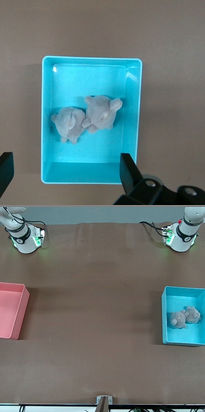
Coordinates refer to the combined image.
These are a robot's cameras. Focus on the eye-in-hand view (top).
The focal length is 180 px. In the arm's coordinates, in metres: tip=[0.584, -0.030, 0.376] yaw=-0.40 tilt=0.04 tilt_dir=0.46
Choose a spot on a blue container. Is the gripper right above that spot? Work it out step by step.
Blue container: at (86, 81)
Going straight down, the gripper lands at: (71, 111)
Gap right in the picture ≈ 0.047 m
Gap up in the picture ≈ 0.081 m
Picture right, in the arm's axes = (cos(yaw), sin(yaw)) = (cos(-0.40), sin(-0.40)) = (0.921, -0.389)
Picture up, in the arm's axes = (-sin(yaw), cos(yaw)) = (0.389, 0.921)
Move = gap right * picture right + gap up * picture up = 0.047 * (0.921, -0.389) + 0.081 * (0.389, 0.921) = (0.075, 0.056) m
New position = tip + move = (0.584, -0.030) + (0.075, 0.056) = (0.659, 0.026) m
Distance to move = sqrt(0.075^2 + 0.056^2) = 0.094 m
Lined up (within 0.02 m)? 0.094 >= 0.02, so no
